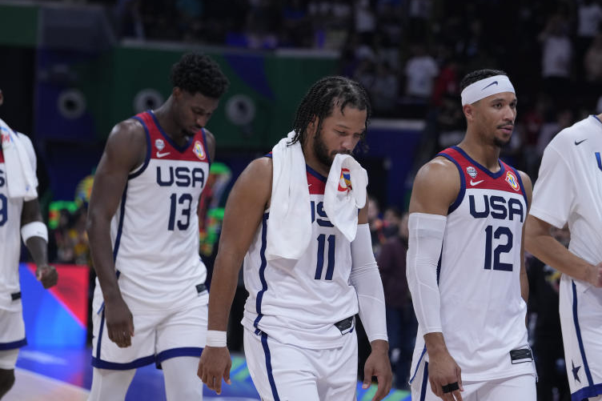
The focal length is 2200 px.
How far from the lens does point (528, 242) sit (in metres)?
11.0

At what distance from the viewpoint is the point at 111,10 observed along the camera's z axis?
39.3 metres

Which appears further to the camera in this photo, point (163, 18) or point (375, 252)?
point (163, 18)

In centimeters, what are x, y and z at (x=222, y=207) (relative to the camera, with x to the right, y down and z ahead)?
(-133, 12, 3711)

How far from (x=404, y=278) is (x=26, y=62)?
19.1 m

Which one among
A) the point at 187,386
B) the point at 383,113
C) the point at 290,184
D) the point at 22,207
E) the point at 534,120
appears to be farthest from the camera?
the point at 383,113

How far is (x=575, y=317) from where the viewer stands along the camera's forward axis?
35.1 ft

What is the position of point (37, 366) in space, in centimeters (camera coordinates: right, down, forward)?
(-303, 191, 2523)

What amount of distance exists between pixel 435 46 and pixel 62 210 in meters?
7.09

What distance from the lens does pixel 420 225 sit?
375 inches

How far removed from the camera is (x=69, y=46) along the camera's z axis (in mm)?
39634

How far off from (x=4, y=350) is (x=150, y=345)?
1716 millimetres

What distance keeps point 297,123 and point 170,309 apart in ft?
7.28

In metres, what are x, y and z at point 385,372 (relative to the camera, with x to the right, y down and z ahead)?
(0.35, 0.71, 9.07)

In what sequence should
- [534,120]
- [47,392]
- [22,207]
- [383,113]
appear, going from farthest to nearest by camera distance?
[383,113] > [534,120] > [47,392] > [22,207]

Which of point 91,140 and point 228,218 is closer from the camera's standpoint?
point 228,218

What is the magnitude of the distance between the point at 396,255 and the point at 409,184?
1176 centimetres

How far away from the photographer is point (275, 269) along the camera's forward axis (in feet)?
29.8

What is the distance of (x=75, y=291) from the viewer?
2953 centimetres

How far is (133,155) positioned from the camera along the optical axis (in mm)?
11368

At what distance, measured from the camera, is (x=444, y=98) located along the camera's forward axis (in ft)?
113

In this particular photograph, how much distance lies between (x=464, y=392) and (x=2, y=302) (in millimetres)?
4071

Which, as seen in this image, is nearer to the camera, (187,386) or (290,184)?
(290,184)
